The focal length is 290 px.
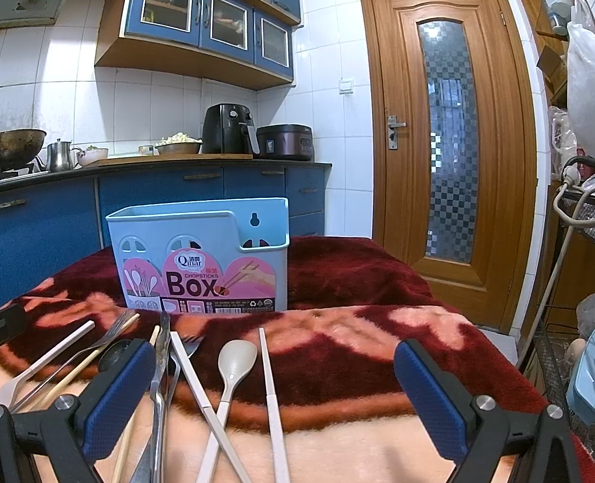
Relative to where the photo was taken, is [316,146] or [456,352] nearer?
[456,352]

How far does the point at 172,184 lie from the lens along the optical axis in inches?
32.70

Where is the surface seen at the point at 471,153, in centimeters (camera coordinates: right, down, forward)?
(85.9, -43.8, 119.1)

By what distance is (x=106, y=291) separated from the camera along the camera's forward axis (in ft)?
1.10

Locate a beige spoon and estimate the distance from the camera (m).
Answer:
(220,408), 0.145 m

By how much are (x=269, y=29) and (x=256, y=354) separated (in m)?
1.74

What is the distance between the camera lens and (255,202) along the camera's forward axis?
12.32 inches

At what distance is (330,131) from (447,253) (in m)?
0.92

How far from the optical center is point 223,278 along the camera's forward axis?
0.889 ft

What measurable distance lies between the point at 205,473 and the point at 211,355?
109mm

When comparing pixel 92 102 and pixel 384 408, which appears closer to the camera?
pixel 384 408

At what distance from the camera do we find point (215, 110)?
1.23 m

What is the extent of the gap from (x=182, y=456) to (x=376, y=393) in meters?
0.12

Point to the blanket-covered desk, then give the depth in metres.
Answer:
(343, 341), 0.229 metres

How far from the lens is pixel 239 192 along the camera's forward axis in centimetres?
108.4

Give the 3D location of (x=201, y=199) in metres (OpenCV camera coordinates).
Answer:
(-0.324, -0.144, 0.938)

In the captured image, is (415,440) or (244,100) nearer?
(415,440)

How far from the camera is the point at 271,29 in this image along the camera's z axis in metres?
1.36

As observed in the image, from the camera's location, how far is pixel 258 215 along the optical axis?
0.32 m
